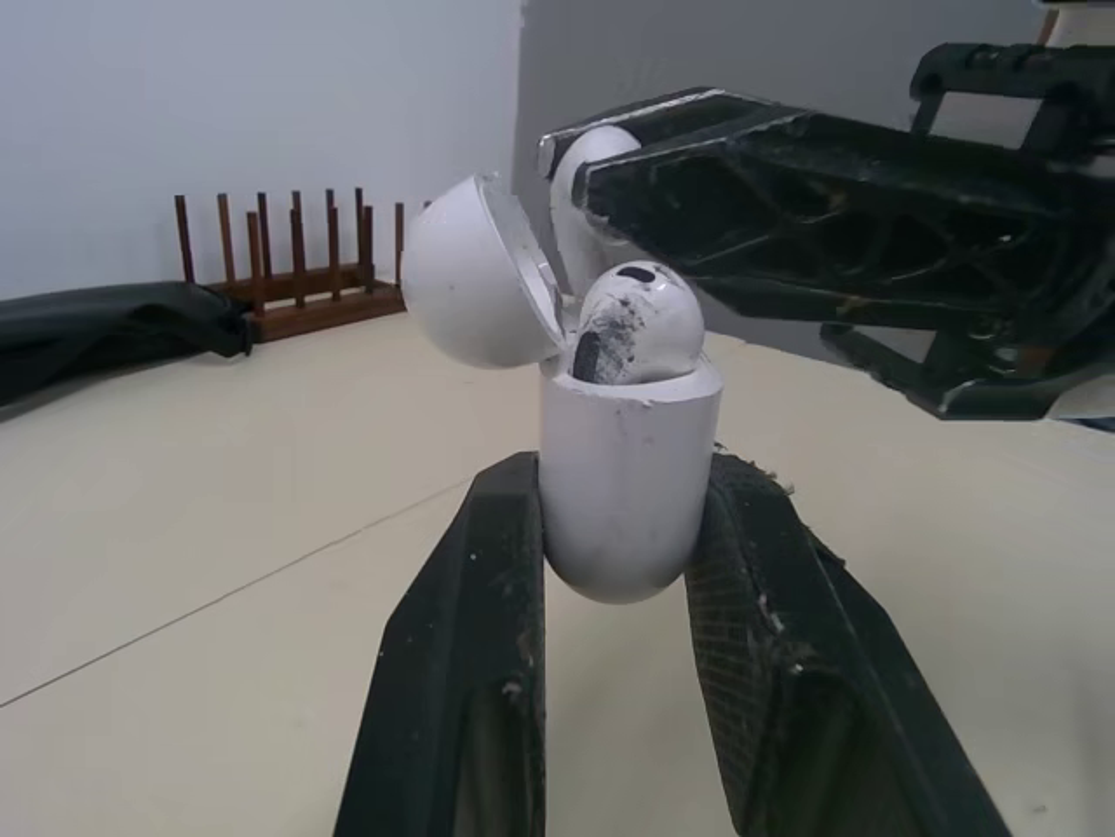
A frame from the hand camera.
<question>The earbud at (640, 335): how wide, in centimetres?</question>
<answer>1.3</answer>
